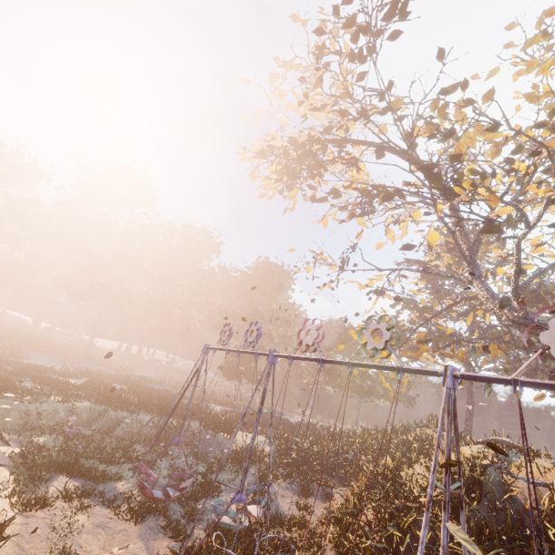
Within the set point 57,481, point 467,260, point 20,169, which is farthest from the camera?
point 20,169

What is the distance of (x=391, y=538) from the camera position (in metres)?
9.92

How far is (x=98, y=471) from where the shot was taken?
1199cm

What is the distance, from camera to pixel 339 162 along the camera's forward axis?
19822 millimetres

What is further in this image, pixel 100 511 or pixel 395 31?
pixel 395 31

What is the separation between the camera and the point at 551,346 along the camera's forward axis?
4686 mm

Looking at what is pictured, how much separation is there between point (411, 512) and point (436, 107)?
17.0 meters

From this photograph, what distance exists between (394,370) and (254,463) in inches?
595

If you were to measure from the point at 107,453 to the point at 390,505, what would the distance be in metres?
13.2

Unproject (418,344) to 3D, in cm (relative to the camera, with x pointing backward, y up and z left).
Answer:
(-2300, -533, -1112)

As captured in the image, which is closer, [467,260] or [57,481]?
[57,481]

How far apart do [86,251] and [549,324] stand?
6337 cm

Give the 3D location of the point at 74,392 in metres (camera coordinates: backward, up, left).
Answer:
(-20.03, -7.99, 14.13)

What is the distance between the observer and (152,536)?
9.03 m

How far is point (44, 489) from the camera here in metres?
9.78

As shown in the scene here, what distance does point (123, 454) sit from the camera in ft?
45.2

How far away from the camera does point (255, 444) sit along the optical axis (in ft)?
65.0

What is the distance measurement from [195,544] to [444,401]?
8545 millimetres

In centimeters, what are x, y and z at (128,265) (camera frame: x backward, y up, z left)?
(-5882, 237, 3011)

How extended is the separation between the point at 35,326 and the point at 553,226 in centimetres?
7683

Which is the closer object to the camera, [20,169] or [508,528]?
[508,528]

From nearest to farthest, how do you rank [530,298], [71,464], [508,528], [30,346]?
[508,528], [71,464], [530,298], [30,346]

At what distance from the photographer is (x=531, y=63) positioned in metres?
11.5
